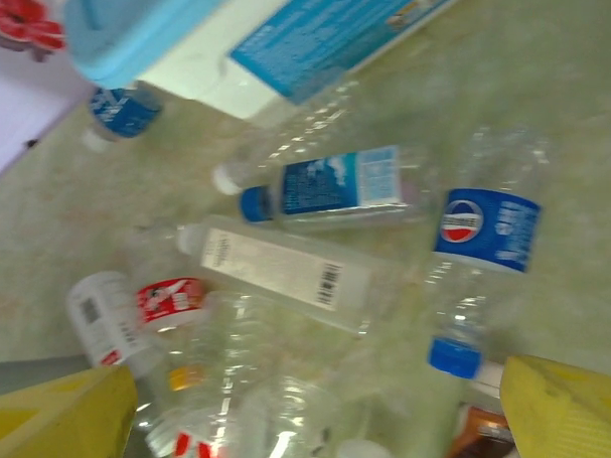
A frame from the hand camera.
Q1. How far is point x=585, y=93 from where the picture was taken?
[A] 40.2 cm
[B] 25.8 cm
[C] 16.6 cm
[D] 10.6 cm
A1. [B]

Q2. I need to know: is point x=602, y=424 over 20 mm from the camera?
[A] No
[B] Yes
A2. [B]

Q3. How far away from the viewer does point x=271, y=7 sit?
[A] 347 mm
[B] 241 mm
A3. [B]

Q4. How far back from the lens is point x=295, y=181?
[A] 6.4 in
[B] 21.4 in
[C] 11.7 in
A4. [C]

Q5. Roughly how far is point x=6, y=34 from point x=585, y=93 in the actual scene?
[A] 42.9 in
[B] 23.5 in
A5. [B]

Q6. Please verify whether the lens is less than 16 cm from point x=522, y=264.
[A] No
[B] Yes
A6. [A]

